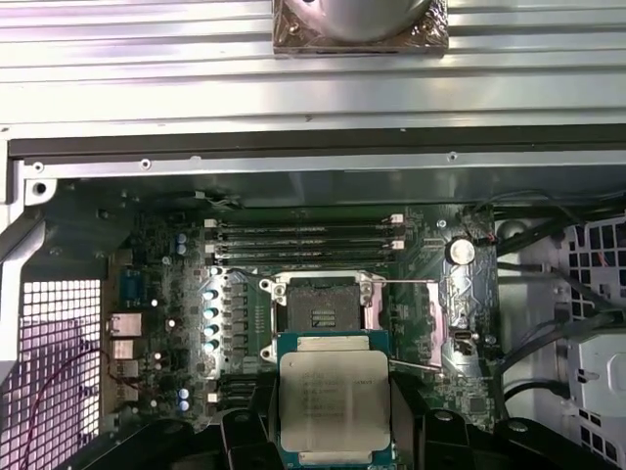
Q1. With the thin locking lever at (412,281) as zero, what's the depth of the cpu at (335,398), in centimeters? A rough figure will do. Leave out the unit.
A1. -16

